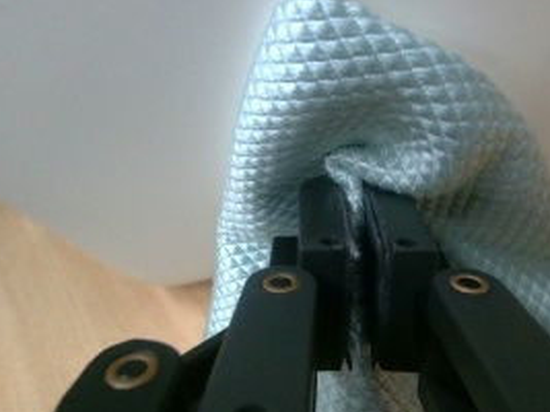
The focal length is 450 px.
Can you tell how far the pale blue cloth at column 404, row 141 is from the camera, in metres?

about 0.09 m

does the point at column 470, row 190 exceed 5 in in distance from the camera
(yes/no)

no

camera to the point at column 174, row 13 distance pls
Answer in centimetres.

about 9 cm

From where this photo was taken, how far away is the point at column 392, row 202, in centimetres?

about 9 cm

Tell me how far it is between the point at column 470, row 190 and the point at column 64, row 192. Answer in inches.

about 4 in

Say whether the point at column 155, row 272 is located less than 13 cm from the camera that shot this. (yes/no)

no

